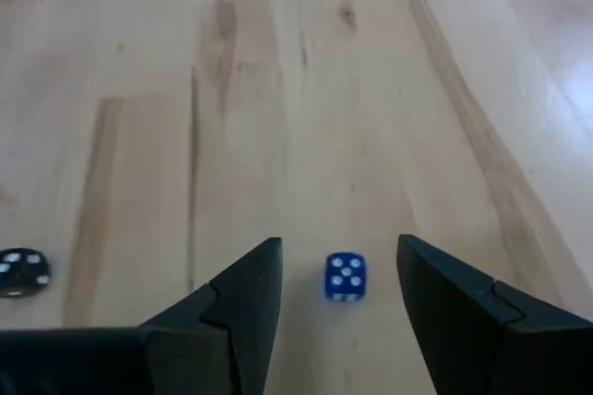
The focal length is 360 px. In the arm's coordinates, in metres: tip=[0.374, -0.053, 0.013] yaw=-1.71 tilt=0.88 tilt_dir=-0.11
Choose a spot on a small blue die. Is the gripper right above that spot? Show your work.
Small blue die: pixel (345, 275)
Where the gripper would land: (346, 265)
Error right in the image ≈ -0.001 m
Error up in the image ≈ -0.003 m
Image right, in the arm's axes = (cos(yaw), sin(yaw)) = (cos(-1.71), sin(-1.71)) = (-0.139, -0.990)
Image up, in the arm's axes = (-sin(yaw), cos(yaw)) = (0.990, -0.139)
Move = error right × image right + error up × image up = -0.001 × (-0.139, -0.990) + (-0.003) × (0.990, -0.139) = (-0.003, 0.001) m
Target = tip + move = (0.374, -0.053) + (-0.003, 0.001) = (0.371, -0.052) m
Length of the move = √((-0.003)² + 0.001²) = 0.003 m
Lined up (within 0.02 m)? 0.003 < 0.02, so yes
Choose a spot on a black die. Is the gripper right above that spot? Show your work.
Black die: pixel (13, 272)
Where the gripper would land: (346, 265)
Error right in the image ≈ -0.111 m
Error up in the image ≈ -0.002 m
Image right, in the arm's axes = (cos(yaw), sin(yaw)) = (cos(-1.71), sin(-1.71)) = (-0.139, -0.990)
Image up, in the arm's axes = (-sin(yaw), cos(yaw)) = (0.990, -0.139)
Move = error right × image right + error up × image up = -0.111 × (-0.139, -0.990) + (-0.002) × (0.990, -0.139) = (0.013, 0.110) m
Target = tip + move = (0.374, -0.053) + (0.013, 0.110) = (0.387, 0.057) m
Length of the move = √(0.013² + 0.110²) = 0.111 m
Lined up (within 0.02 m)? 0.111 ≥ 0.02, so no
